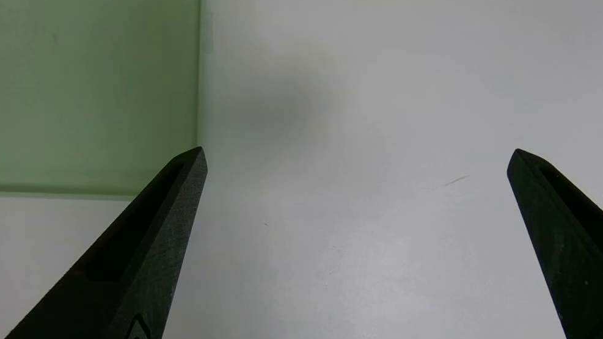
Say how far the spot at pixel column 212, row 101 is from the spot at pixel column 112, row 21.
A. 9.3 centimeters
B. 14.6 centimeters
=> A
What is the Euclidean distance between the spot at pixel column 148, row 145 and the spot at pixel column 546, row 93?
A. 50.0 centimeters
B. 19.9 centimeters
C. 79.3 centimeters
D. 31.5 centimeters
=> D
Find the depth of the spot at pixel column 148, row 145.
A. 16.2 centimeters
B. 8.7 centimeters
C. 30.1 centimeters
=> C
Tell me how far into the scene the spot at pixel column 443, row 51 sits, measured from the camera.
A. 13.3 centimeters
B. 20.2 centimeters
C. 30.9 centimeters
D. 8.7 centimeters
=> C
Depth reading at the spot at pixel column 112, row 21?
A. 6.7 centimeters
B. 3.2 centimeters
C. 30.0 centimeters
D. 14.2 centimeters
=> C
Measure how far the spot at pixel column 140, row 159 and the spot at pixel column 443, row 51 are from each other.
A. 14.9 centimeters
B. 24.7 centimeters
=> B
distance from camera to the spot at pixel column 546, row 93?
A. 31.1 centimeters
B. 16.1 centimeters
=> A
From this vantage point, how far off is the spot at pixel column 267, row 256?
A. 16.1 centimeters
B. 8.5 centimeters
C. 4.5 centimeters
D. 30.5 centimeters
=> D
